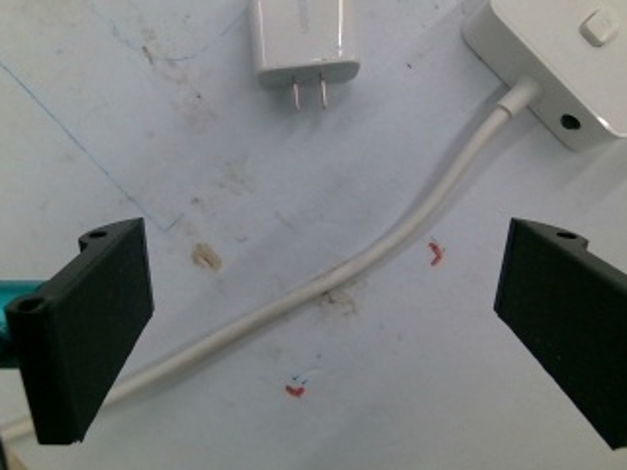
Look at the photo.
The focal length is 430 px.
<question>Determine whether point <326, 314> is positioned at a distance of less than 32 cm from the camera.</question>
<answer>yes</answer>
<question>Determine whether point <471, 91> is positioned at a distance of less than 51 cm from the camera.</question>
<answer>yes</answer>
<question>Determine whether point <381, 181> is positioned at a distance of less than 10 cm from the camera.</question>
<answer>no</answer>
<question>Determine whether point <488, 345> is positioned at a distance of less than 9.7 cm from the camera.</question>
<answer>no</answer>
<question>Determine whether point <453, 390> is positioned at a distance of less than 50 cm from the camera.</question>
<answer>yes</answer>
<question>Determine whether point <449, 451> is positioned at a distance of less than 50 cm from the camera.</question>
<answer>yes</answer>
